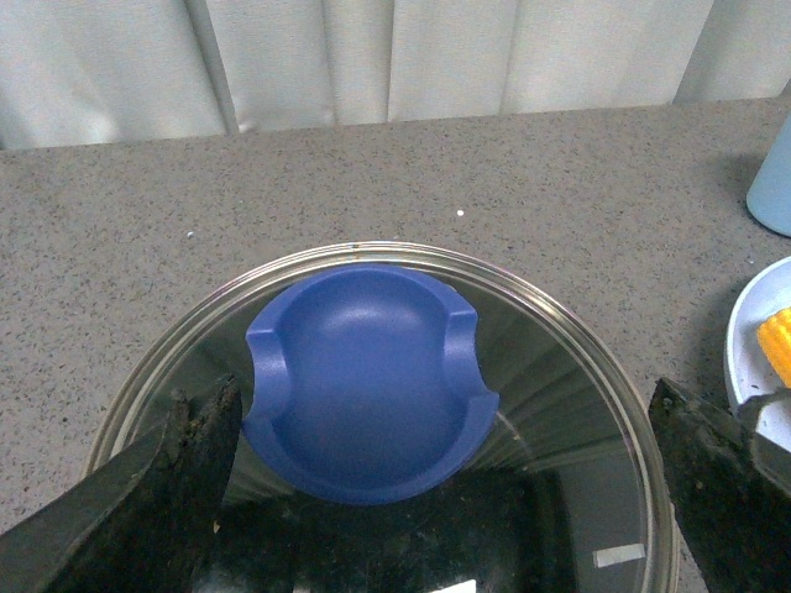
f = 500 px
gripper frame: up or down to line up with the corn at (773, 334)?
down

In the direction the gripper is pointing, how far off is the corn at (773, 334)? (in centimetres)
12.3cm

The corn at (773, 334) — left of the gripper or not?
no

